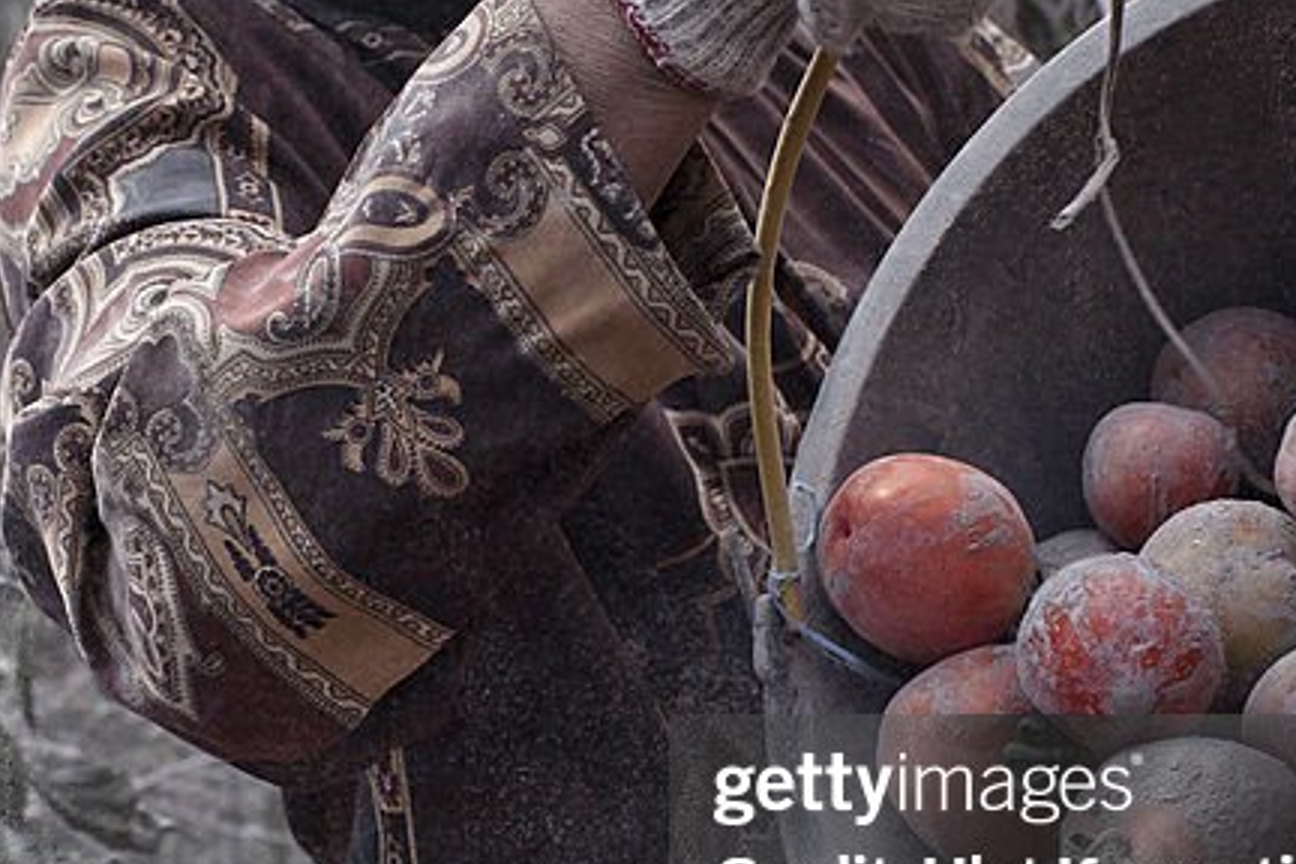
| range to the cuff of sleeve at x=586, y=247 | 1167 mm. |
